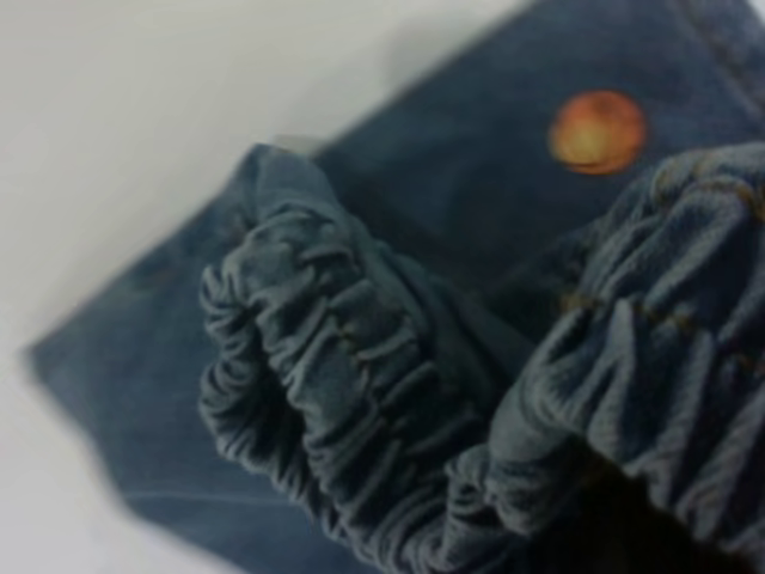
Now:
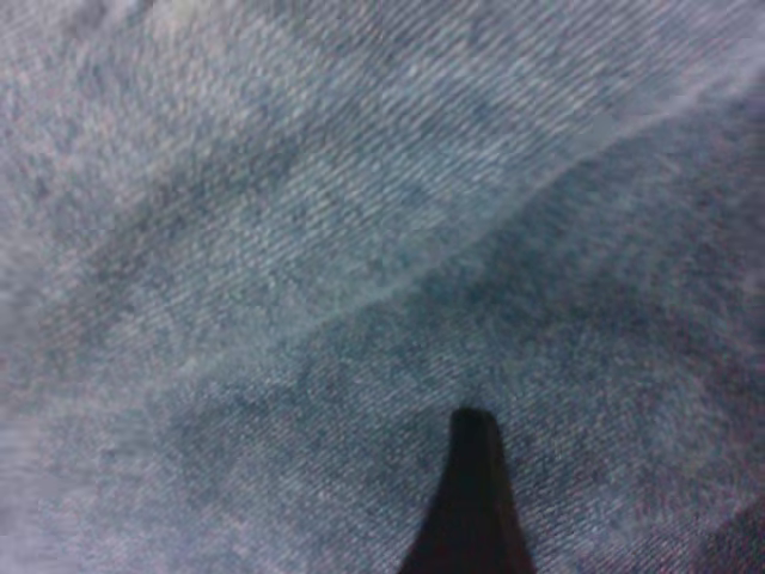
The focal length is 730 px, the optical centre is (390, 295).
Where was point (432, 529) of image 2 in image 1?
on the gripper
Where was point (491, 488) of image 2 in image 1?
on the gripper
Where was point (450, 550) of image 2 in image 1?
on the gripper
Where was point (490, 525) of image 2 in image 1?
on the gripper
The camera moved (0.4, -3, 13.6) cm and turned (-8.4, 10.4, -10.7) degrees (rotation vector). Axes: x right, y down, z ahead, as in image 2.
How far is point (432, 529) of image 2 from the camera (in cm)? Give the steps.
In image 1: it moves with the camera, so can't triangulate
Depth by eye ≈ 8.8 cm
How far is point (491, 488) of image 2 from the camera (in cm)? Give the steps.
In image 1: it moves with the camera, so can't triangulate
Depth by eye ≈ 9.8 cm
